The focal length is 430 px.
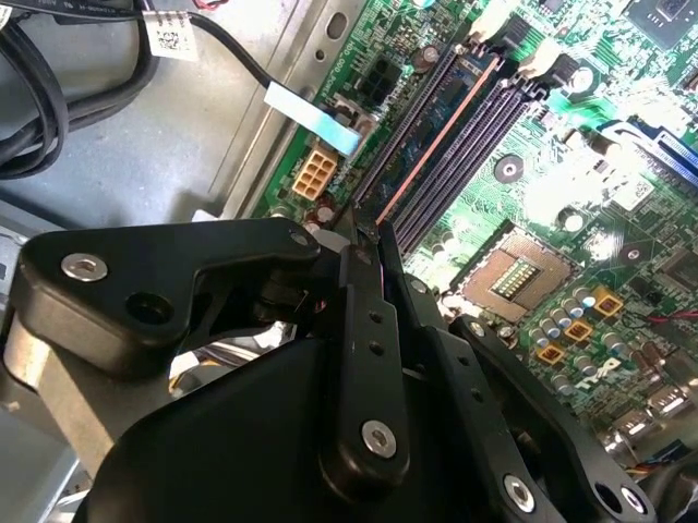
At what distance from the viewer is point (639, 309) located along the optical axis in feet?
0.685

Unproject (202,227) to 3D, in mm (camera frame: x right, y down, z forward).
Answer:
(-33, -8, 97)

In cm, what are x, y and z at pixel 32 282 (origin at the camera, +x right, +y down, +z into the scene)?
(-4.7, 0.3, 6.4)

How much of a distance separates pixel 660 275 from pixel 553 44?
12.7 cm

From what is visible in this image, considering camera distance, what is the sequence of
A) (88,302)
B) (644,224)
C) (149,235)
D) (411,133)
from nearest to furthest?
(88,302) < (149,235) < (411,133) < (644,224)

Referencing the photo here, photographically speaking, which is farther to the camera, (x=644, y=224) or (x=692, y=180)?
(x=644, y=224)

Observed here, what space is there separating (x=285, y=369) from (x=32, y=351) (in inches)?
1.60

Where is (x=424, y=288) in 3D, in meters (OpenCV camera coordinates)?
(0.023, 0.008, 0.130)

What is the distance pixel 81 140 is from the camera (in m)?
0.184

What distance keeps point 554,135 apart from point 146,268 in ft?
0.508

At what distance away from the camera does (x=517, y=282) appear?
0.200m

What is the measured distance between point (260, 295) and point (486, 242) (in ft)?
0.392

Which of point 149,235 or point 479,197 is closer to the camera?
point 149,235

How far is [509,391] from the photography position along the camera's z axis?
0.334 ft

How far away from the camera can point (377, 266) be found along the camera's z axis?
0.126m

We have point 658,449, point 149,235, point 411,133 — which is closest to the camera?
point 149,235

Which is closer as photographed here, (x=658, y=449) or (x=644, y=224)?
(x=644, y=224)

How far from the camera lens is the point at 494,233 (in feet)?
0.618

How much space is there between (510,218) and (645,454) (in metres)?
0.160

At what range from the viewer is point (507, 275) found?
0.198m

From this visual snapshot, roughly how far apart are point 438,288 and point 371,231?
0.223 ft

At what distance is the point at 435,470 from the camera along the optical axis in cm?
7.2

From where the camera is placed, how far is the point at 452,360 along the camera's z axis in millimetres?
92
